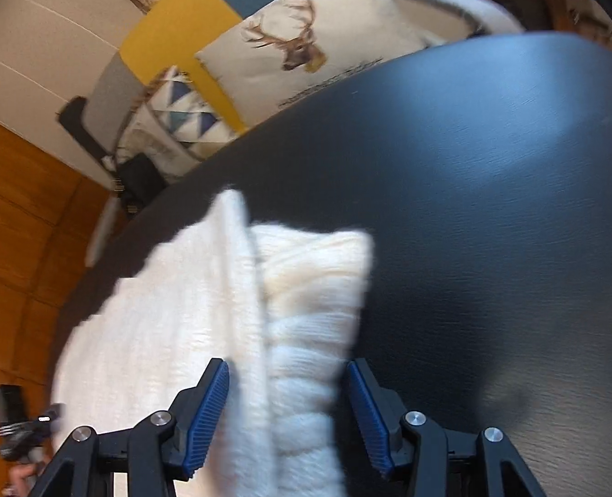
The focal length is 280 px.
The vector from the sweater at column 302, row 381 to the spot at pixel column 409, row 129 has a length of sixteen centimetres.
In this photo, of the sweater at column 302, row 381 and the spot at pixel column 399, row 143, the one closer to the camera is the sweater at column 302, row 381.
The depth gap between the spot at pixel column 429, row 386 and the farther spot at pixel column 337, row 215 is seven centimetres.
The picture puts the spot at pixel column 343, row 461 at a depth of nine centimetres.
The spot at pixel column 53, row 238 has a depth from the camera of ninety-nine centimetres.
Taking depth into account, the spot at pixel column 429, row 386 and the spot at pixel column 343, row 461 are five centimetres apart.
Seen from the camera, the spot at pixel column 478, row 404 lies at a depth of eight centimetres.
